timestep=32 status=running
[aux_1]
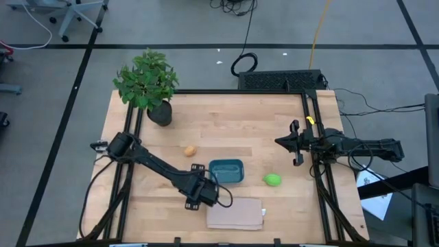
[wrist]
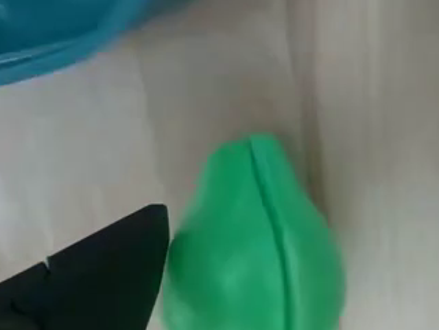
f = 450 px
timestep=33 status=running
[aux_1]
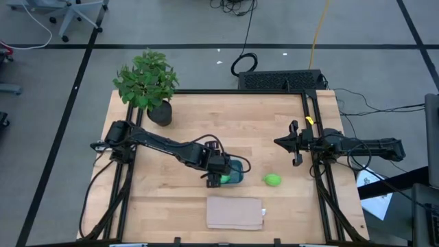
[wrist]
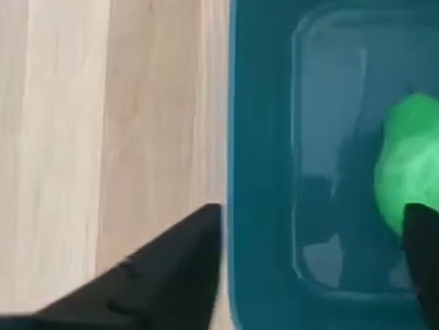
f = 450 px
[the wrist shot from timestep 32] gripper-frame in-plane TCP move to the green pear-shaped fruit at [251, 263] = 1.6 centimeters to the left, 0.6 centimeters down
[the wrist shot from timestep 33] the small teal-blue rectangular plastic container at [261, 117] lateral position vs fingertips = 1.6 centimeters to the left
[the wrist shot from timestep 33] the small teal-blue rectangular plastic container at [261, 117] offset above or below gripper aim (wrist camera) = 1.0 centimeters up
